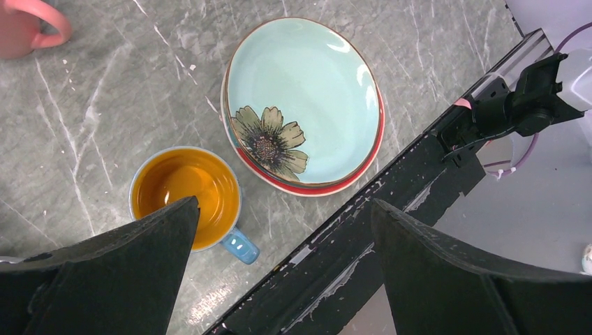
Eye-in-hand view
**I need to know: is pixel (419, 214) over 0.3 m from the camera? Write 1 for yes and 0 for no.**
1

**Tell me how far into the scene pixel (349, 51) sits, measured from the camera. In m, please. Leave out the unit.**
0.381

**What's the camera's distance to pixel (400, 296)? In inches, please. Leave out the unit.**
4.2

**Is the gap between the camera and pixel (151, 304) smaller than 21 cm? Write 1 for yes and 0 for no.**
1

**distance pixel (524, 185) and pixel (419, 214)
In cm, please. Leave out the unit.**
25.7

